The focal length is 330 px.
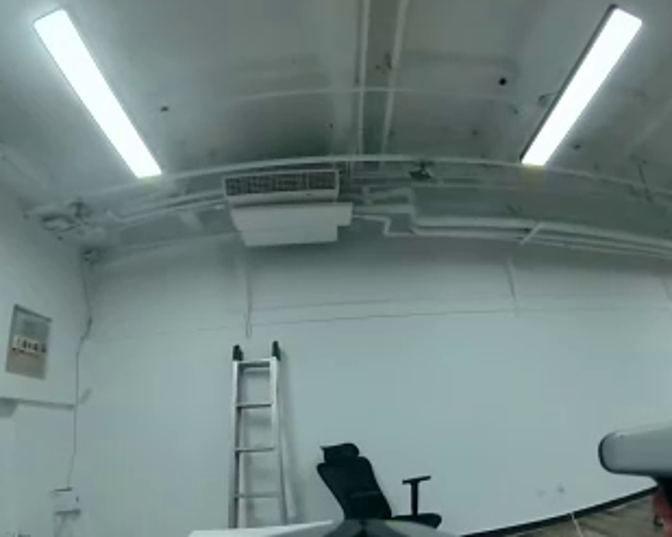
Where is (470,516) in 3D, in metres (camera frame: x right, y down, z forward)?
(1.057, 1.866, 1.903)

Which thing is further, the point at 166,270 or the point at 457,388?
the point at 166,270

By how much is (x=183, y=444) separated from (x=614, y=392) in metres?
3.885

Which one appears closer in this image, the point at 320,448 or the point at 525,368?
the point at 320,448

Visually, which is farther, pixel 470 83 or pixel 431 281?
pixel 431 281

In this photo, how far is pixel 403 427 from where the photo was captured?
225.0 centimetres

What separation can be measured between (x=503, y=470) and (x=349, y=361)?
1.565 m

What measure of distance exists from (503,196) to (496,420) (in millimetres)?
1984

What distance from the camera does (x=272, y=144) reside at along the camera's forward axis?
2.565 m

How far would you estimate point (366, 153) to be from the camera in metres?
2.745

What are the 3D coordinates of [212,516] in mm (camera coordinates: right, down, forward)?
(-992, 1804, 1919)

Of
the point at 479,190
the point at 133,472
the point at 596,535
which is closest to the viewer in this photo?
the point at 596,535

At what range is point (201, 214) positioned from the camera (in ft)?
9.445

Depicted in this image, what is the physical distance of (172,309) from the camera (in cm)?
270.6

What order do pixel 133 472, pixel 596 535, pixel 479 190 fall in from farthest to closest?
pixel 479 190, pixel 133 472, pixel 596 535

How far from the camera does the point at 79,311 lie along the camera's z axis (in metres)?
2.596

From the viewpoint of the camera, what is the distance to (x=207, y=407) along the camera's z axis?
231.9 cm

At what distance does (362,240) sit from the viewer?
9.840 ft

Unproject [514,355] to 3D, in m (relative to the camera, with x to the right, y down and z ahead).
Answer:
(1.543, 0.687, 2.513)

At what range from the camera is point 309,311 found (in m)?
2.695

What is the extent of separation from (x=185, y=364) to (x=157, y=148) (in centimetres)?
168.9

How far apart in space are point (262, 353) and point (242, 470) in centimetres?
94.2

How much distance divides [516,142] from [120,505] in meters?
4.484
